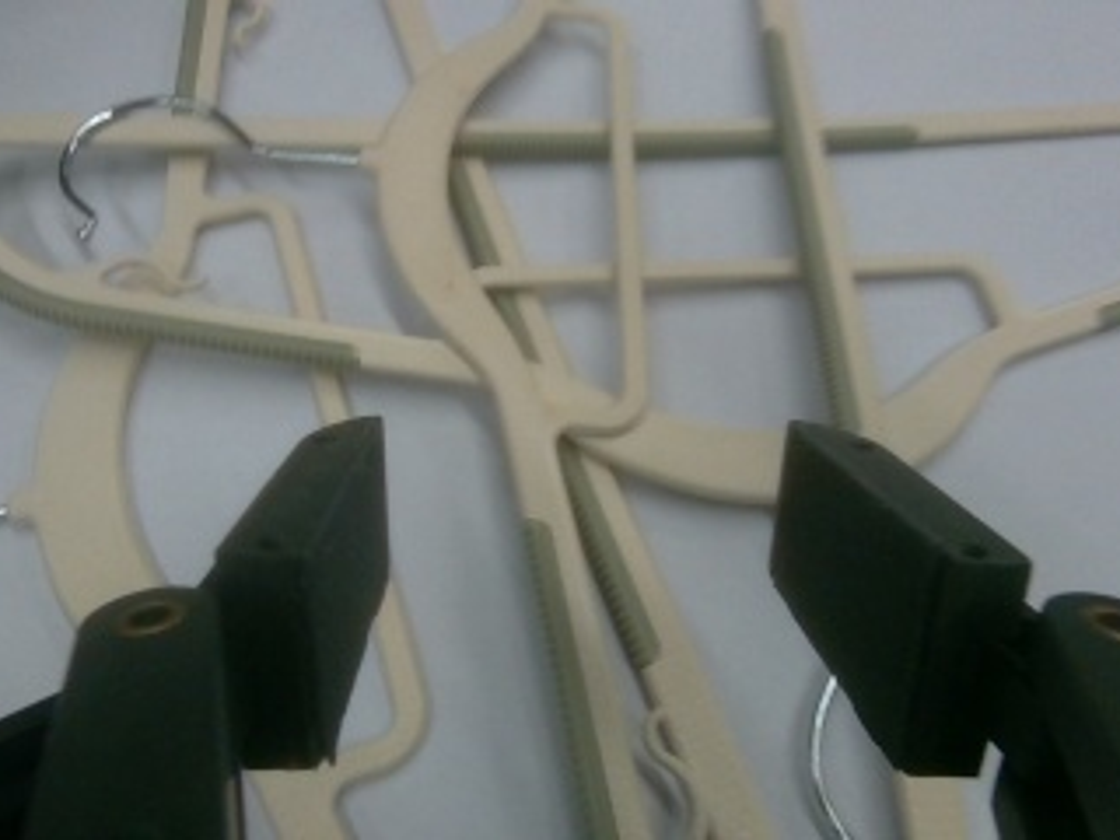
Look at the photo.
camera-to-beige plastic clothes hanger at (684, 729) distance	6.1 inches
